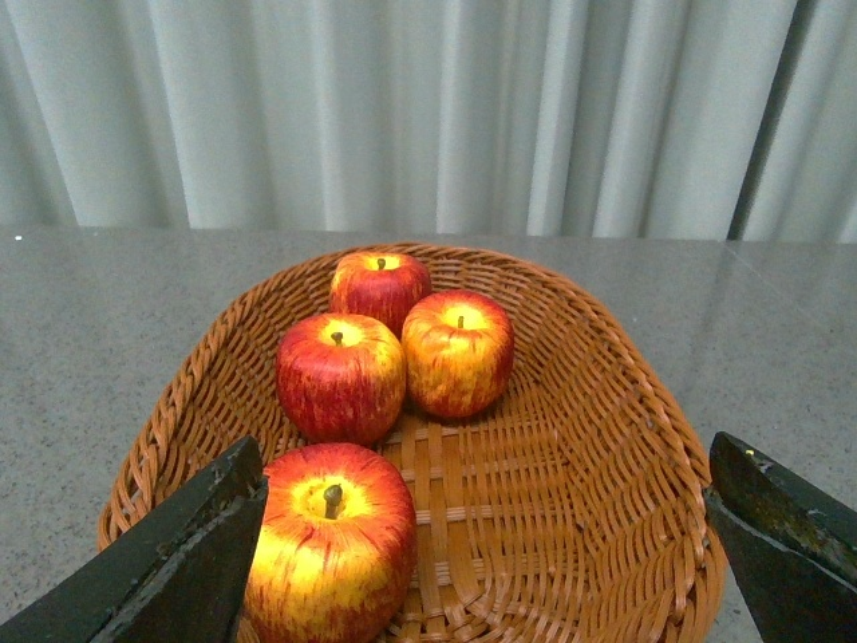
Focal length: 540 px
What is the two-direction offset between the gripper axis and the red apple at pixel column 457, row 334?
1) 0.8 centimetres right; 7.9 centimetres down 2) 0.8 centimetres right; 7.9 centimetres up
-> 1)
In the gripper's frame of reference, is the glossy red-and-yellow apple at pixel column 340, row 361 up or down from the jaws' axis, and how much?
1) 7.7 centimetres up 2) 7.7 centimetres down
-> 2)
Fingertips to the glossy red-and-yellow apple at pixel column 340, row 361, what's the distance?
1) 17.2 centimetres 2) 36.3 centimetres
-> 1)
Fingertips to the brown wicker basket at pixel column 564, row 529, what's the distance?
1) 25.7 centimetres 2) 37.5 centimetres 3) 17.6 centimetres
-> 3)
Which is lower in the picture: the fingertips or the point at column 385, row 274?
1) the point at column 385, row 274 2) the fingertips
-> 2)
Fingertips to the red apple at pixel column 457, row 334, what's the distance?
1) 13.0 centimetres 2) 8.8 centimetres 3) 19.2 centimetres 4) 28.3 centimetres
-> 3)
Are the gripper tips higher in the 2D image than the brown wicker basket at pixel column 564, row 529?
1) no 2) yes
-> 2)
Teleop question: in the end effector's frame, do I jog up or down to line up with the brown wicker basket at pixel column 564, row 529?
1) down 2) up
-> 1)
